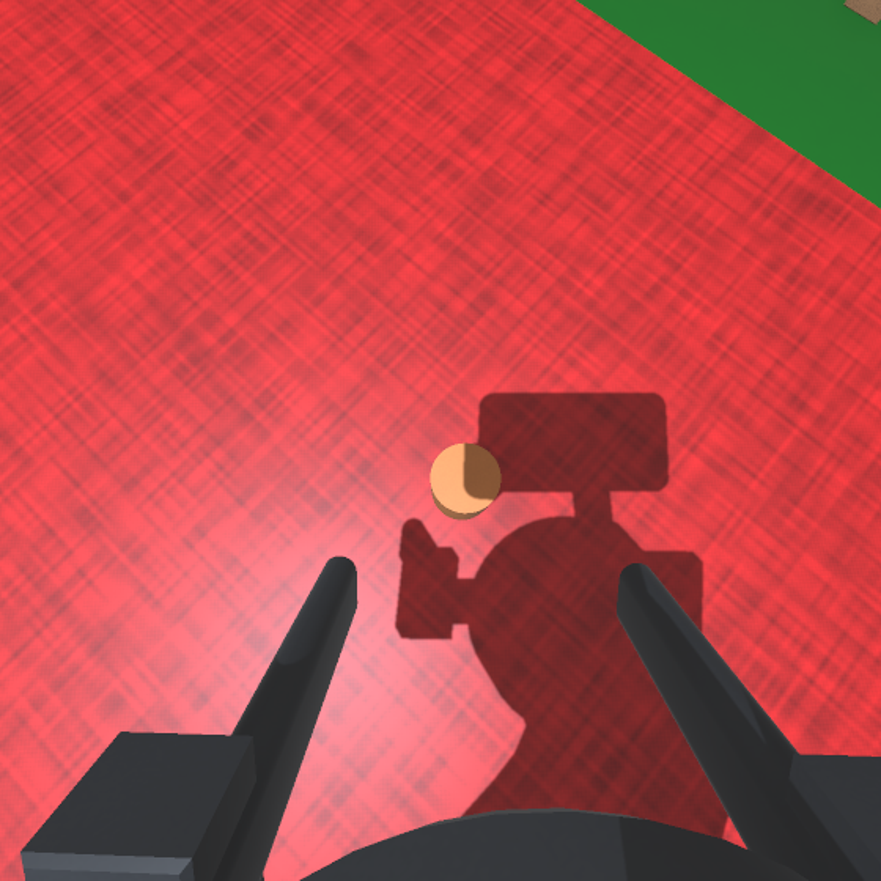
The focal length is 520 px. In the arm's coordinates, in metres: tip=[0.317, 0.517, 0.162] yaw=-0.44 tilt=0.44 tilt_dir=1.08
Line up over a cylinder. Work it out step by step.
Cylinder: pixel (464, 480)
Going straight down, the gripper lands at: (470, 577)
Offset right in the picture ≈ -0.004 m
Offset up in the picture ≈ 0.038 m
Picture right, in the arm's axes = (cos(yaw), sin(yaw)) = (cos(-0.44), sin(-0.44)) = (0.905, -0.426)
Picture up, in the arm's axes = (-sin(yaw), cos(yaw)) = (0.426, 0.905)
Move = offset right × picture right + offset up × picture up = -0.004 × (0.905, -0.426) + 0.038 × (0.426, 0.905) = (0.013, 0.036) m
New position = tip + move = (0.317, 0.517) + (0.013, 0.036) = (0.330, 0.553) m
Length of the move = √(0.013² + 0.036²) = 0.038 m
Lined up before the move (within 0.02 m)? 0.038 ≥ 0.02, so no
